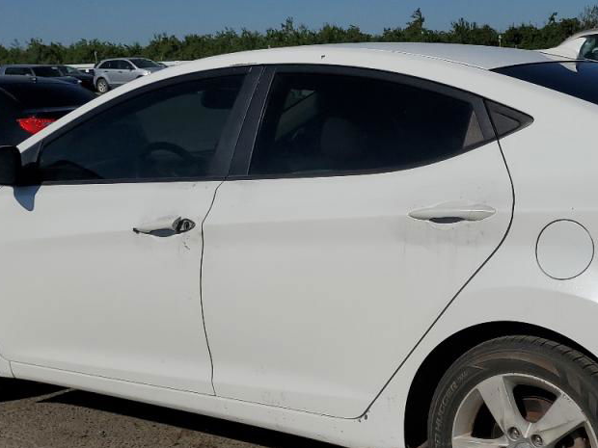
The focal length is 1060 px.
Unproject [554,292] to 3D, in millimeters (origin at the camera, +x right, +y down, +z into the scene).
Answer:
(748, 199, 3069)

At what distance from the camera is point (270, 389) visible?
12.6 ft

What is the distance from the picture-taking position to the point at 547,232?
314 centimetres

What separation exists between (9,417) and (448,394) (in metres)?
2.51

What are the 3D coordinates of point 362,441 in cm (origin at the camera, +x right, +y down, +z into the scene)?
(22, 75, 364)

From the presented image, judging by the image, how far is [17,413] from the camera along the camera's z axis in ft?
16.8

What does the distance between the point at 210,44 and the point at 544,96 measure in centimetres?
5891

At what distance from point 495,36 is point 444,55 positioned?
142ft

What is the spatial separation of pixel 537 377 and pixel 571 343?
0.15 metres

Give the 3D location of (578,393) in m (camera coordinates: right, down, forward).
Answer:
(0.82, 0.50, 3.06)

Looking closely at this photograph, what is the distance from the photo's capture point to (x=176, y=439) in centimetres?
465

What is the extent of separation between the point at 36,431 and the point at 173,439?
2.15 ft

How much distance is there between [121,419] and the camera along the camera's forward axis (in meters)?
4.98

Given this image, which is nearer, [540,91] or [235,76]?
[540,91]

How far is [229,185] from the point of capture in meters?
3.99

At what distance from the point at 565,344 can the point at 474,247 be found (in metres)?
0.42

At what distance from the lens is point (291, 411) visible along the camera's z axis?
12.5ft

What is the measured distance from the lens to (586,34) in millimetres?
20022

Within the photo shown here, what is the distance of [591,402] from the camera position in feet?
9.94
